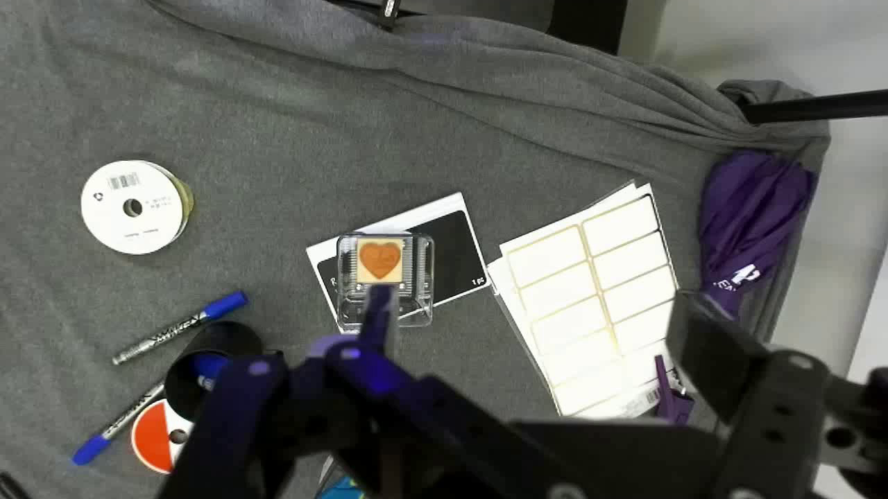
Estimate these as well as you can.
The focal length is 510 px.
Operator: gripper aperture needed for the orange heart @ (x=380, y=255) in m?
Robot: approximately 0.041 metres
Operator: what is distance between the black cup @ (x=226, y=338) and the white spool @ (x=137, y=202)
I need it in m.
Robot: approximately 0.172 metres
